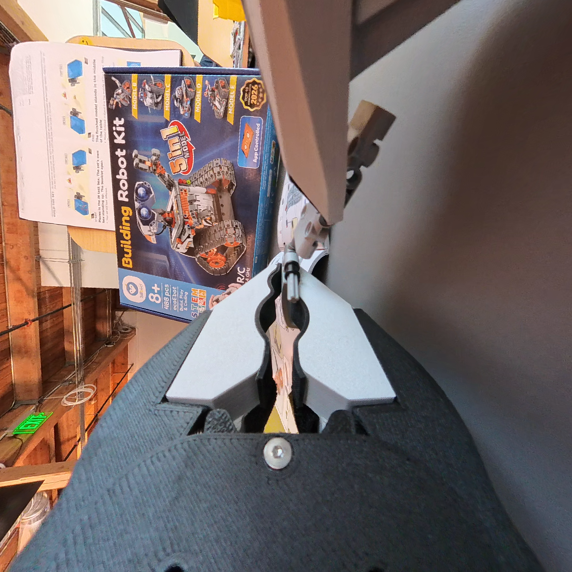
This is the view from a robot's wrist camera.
Q1. What's the depth of the printed sheet at <62, 130> in this frame?
A1. I'd estimate 403 mm.

Q2. Where along the depth axis is the surface at <199, 276>, counting from the camera?
A2. 339 mm from the camera.

Q3. Depth estimate for the surface at <207, 170>, please.
A3. It's 297 mm away.

Q4. Can you tell me whether the surface at <457, 239> or the surface at <244, 159> is closer to the camera?
A4. The surface at <457, 239> is closer.

Q5. Which one is closer to the lens, the surface at <181, 405> or the surface at <34, 425>, in this image?
A5. The surface at <181, 405> is closer to the camera.

